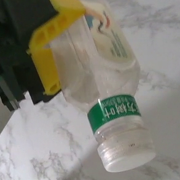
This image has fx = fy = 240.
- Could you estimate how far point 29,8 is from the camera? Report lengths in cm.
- 18.5 cm
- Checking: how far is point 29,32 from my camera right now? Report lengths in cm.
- 17.7 cm
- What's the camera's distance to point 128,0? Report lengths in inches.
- 24.0 in
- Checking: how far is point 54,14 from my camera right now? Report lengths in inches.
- 7.3 in
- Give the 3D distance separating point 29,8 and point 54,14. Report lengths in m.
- 0.020 m
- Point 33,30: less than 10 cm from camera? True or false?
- false
